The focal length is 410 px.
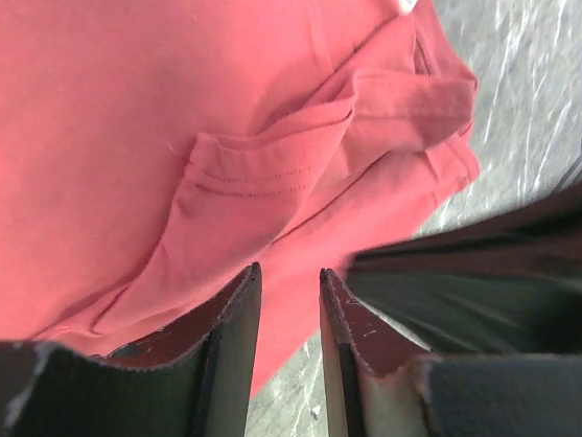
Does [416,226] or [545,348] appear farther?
[416,226]

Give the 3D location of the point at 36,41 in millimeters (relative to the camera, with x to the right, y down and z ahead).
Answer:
(-82, -57, 134)

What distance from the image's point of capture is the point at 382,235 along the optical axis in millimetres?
269

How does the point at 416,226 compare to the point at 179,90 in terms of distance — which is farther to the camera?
the point at 416,226

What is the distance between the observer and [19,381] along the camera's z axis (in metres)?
0.032

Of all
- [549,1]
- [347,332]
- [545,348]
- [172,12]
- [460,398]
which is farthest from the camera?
[549,1]

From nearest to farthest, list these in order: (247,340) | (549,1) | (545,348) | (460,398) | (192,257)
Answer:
(460,398) < (247,340) < (545,348) < (192,257) < (549,1)

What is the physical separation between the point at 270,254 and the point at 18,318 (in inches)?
4.35

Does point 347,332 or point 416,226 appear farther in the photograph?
point 416,226

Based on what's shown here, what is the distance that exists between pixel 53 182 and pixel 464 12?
262 mm

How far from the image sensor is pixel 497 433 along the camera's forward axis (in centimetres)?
2.9

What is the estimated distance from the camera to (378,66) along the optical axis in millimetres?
218

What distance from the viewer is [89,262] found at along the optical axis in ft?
0.530

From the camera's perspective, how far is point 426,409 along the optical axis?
3.0 centimetres

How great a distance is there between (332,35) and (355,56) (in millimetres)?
17

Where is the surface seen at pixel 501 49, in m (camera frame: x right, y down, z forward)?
(0.159, -0.128, 0.304)

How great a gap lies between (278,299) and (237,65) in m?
0.122

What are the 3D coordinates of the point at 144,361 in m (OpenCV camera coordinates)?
(-0.023, 0.023, 0.066)

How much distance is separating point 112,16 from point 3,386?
146 millimetres

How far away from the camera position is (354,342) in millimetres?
81

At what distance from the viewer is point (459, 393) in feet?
0.101

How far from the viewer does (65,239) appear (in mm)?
154

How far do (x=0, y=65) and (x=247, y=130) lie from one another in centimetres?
9.2
